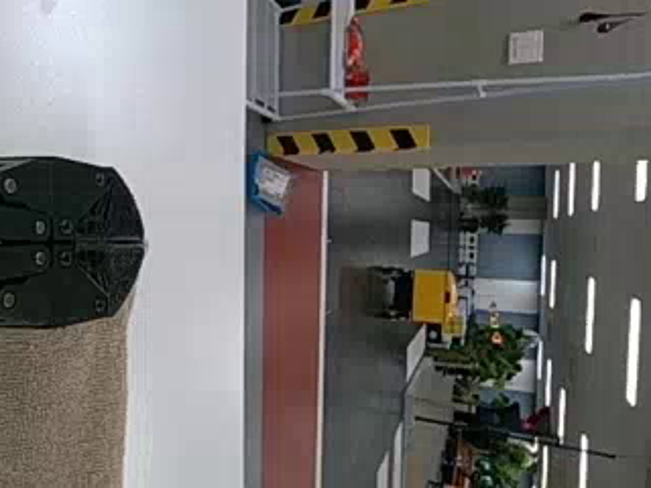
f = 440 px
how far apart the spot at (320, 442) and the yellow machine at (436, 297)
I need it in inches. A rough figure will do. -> 80 in
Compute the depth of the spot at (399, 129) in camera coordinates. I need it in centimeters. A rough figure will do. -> 197 cm
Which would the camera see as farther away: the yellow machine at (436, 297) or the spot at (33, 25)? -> The yellow machine at (436, 297)
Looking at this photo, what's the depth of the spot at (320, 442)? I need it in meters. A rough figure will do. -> 3.19 m
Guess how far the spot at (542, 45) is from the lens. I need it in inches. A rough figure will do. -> 70 in
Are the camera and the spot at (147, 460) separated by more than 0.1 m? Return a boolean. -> True
